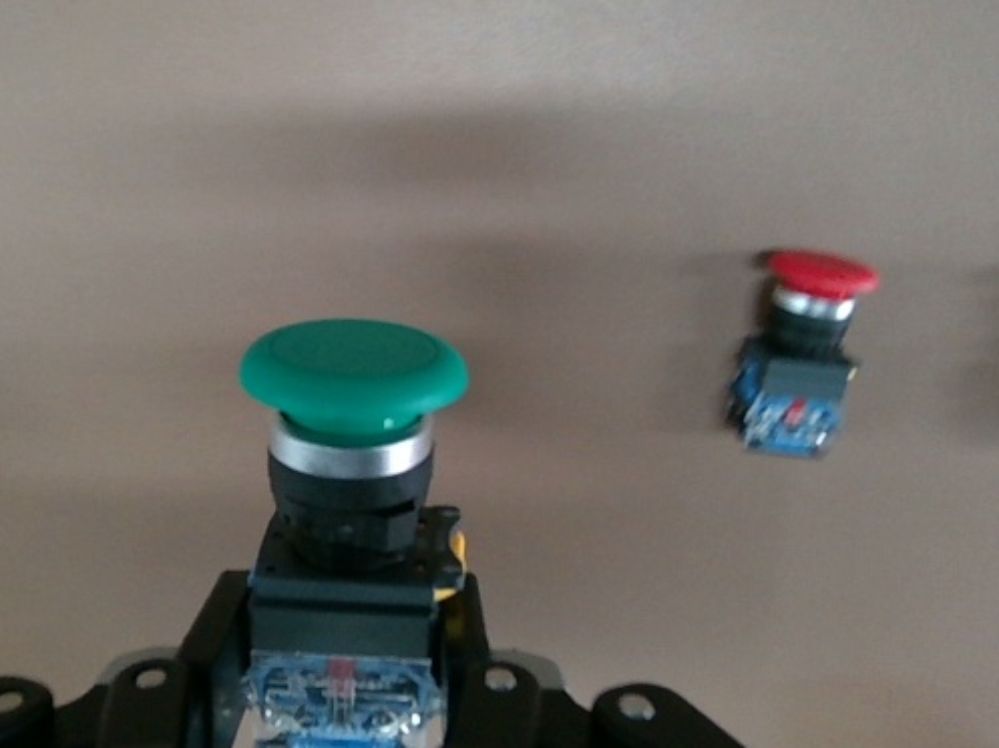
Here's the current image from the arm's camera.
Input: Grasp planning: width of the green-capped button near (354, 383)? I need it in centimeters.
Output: ~3.9 centimetres
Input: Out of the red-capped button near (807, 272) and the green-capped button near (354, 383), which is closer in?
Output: The green-capped button
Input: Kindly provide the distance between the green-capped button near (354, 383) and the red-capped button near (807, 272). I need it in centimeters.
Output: ~23.0 centimetres
